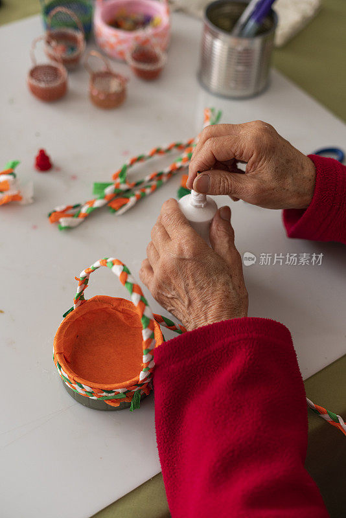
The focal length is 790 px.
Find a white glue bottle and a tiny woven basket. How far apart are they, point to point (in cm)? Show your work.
White glue bottle: pixel (199, 212), depth ≈ 75.4 cm
Tiny woven basket: pixel (109, 344), depth ≈ 71.0 cm
Gap in the image plane ≈ 14.7 cm
Depth gap = 75.4 - 71.0 = 4.4 cm
Total distance = √(gap in the image plane² + depth gap²) = √(14.7² + 4.4²) = 15.3 cm
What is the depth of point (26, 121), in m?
0.92
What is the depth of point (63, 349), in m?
0.69
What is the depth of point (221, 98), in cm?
99.4
